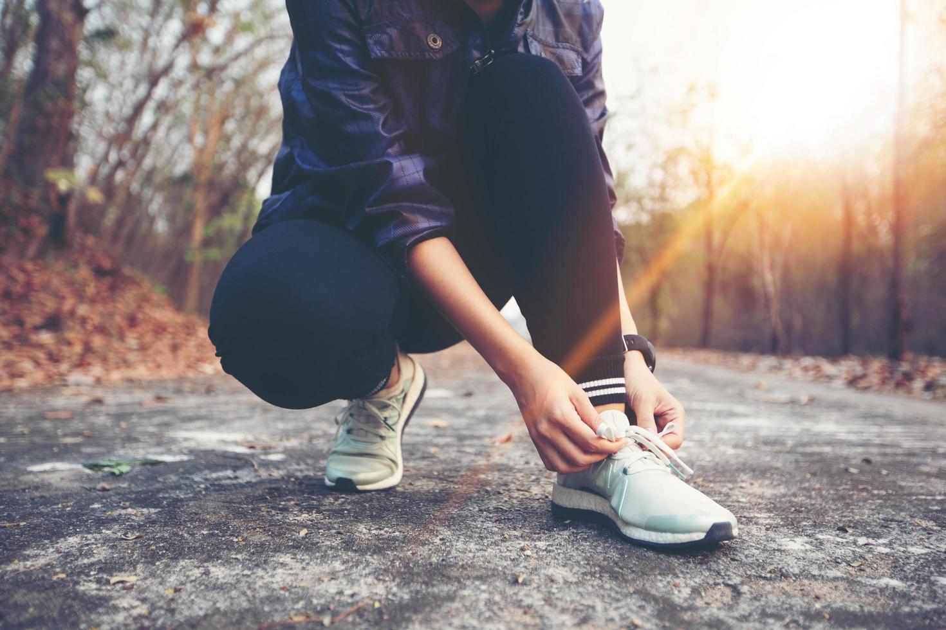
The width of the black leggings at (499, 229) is 40 cm.
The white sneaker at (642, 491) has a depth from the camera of 85 cm.
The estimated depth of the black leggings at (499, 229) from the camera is 95 cm.
